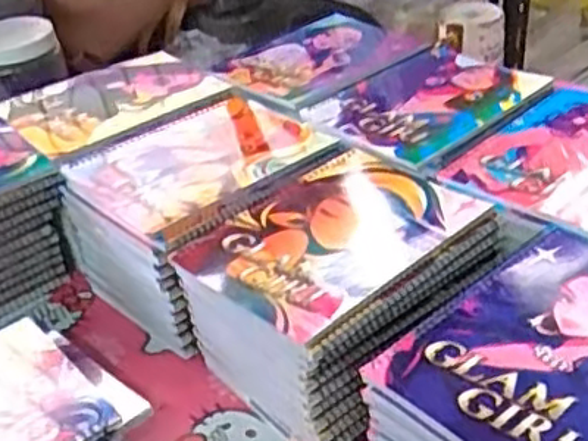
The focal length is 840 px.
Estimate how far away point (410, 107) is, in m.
0.781
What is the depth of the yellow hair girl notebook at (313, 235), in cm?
62.7
